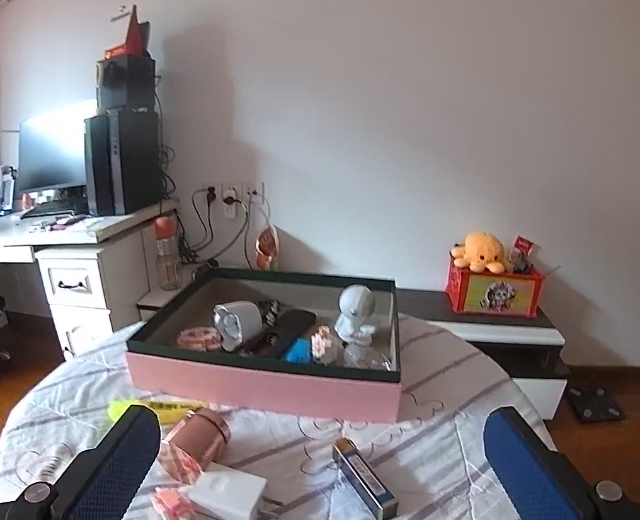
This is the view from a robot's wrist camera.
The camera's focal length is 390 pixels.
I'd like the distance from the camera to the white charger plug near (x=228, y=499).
about 0.23m

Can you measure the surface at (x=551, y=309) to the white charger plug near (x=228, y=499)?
about 1.62m

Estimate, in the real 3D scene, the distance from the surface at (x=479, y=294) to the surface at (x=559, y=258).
about 0.47m

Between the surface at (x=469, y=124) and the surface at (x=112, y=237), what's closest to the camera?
the surface at (x=112, y=237)

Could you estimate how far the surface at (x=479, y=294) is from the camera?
about 1.27m

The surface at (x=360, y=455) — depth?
about 0.28m

